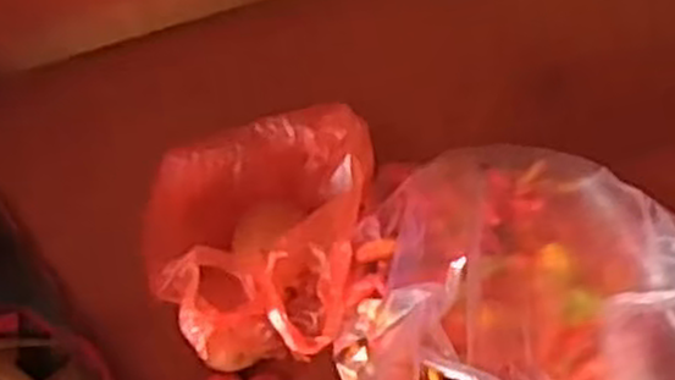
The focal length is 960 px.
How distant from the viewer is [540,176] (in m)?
0.683

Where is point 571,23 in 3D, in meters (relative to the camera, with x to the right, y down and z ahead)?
(0.188, -0.134, 0.750)

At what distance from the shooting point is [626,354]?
59.8cm

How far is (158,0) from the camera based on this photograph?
891mm

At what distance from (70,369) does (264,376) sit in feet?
0.438

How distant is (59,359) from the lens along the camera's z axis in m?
0.728

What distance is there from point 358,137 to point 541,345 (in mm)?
202

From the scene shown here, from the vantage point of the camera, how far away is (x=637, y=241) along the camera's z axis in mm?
644

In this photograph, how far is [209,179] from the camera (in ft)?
2.397

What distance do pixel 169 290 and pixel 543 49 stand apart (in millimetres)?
340

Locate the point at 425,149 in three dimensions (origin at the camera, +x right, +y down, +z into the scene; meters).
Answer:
(0.071, -0.032, 0.764)

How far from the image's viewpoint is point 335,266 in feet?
2.113

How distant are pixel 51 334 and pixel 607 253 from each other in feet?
1.346

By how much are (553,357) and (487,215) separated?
0.359 feet

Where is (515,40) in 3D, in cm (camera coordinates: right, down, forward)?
(14.5, -12.1, 76.5)

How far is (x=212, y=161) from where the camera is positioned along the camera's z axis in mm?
731

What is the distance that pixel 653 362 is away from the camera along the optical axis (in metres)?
0.586
